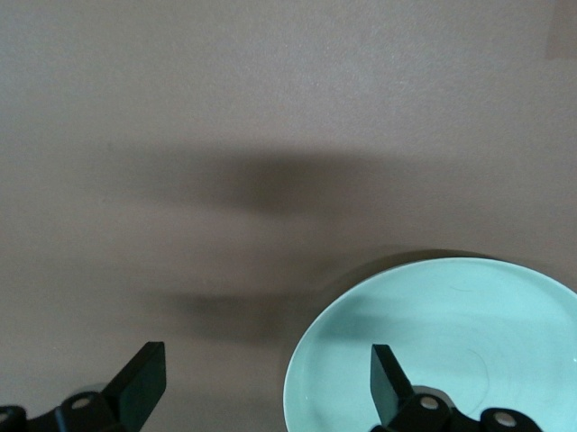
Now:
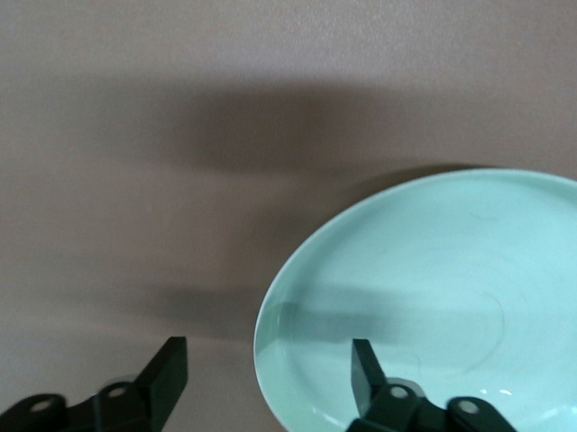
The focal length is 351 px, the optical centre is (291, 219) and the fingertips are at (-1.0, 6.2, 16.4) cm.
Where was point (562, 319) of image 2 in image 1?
[536, 374]
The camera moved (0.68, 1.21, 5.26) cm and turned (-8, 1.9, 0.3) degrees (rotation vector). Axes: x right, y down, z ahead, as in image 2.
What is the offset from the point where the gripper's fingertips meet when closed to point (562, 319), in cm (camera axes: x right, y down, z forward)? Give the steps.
In image 1: (536, 374)
Lens distortion: small
Corrected for the turn = (536, 374) rotated by (8, -1.9, -0.3) degrees = (508, 315)
Shift in x = 508 - 562 = -54 px
Pixels from centre = 508 - 291 = 217 px
Depth = (focal length * move right - pixels from centre * move ahead) / shift = (351 * 0.68 - 217 * 5.26) / (-54) = (238.68 - 1141.42) / (-54) = -902.74 / (-54) = 16.7 cm
Right of the camera ≈ 13.1 cm
Down from the camera ≈ 4.8 cm
From the fingertips = (right, down, depth) - fingertips = (13.1, 4.8, 16.7) - (-1.0, 6.2, 16.4) = (14.1, -1.4, 0.3) cm
Between the fingers? no
